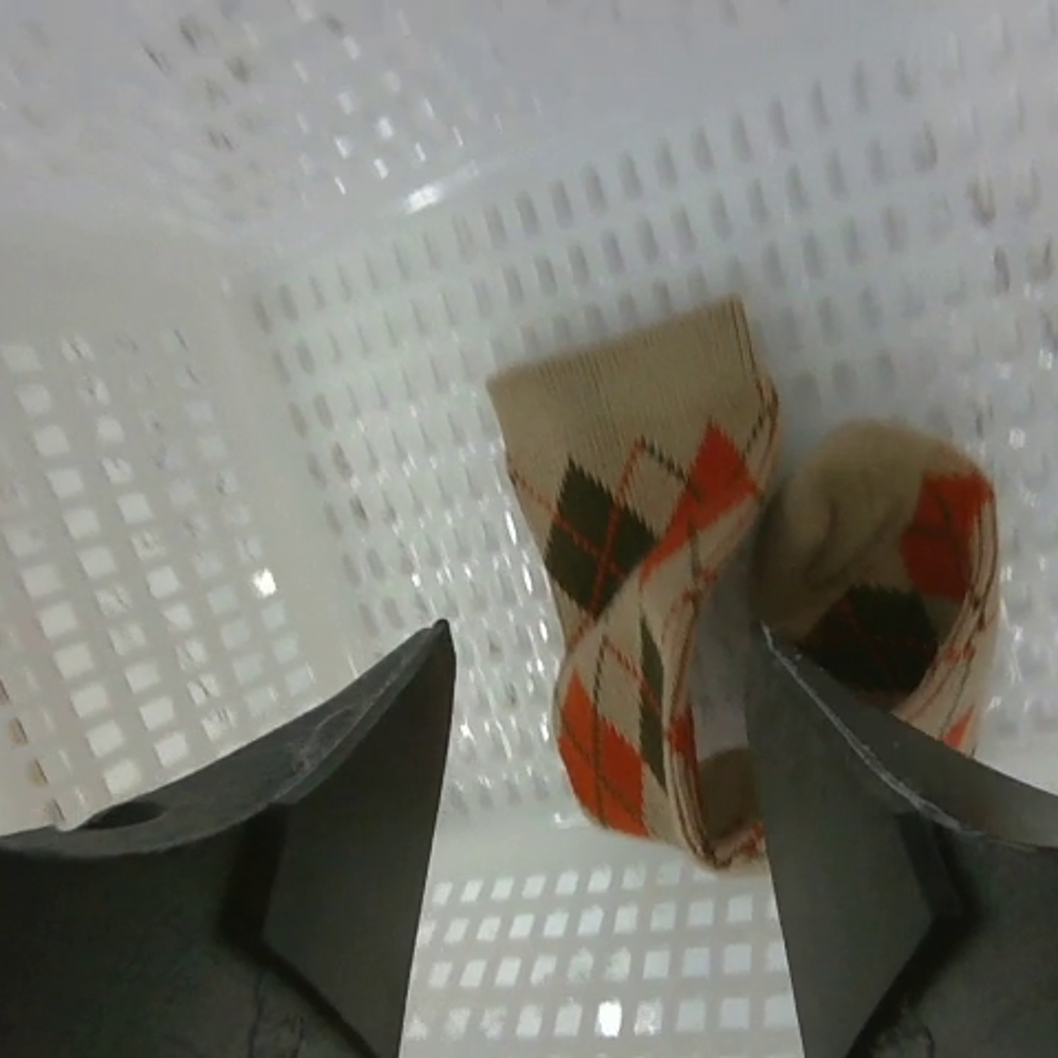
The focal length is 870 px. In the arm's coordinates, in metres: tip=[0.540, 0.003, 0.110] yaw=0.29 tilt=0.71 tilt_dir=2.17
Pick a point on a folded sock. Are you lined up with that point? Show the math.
Folded sock: pixel (642, 532)
Spot straight below the gripper: (652, 578)
Offset right in the picture ≈ -0.008 m
Offset up in the picture ≈ 0.005 m
Picture right, in the arm's axes = (cos(yaw), sin(yaw)) = (cos(0.29), sin(0.29)) = (0.958, 0.286)
Picture up, in the arm's axes = (-sin(yaw), cos(yaw)) = (-0.286, 0.958)
Move = offset right × picture right + offset up × picture up = -0.008 × (0.958, 0.286) + 0.005 × (-0.286, 0.958) = (-0.009, 0.003) m
Target = tip + move = (0.540, 0.003) + (-0.009, 0.003) = (0.531, 0.006) m
Distance to move = √((-0.009)² + 0.003²) = 0.009 m
Lined up (within 0.02 m)? 0.009 < 0.02, so yes
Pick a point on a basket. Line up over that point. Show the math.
Basket: pixel (126, 441)
Spot straight below the gripper: (652, 578)
Offset right in the picture ≈ -0.138 m
Offset up in the picture ≈ 0.030 m
Picture right, in the arm's axes = (cos(yaw), sin(yaw)) = (cos(0.29), sin(0.29)) = (0.958, 0.286)
Picture up, in the arm's axes = (-sin(yaw), cos(yaw)) = (-0.286, 0.958)
Move = offset right × picture right + offset up × picture up = -0.138 × (0.958, 0.286) + 0.030 × (-0.286, 0.958) = (-0.141, -0.011) m
Target = tip + move = (0.540, 0.003) + (-0.141, -0.011) = (0.399, -0.008) m
Distance to move = √((-0.141)² + (-0.011)²) = 0.141 m
Already lined up (within 0.02 m)? 0.141 ≥ 0.02, so no
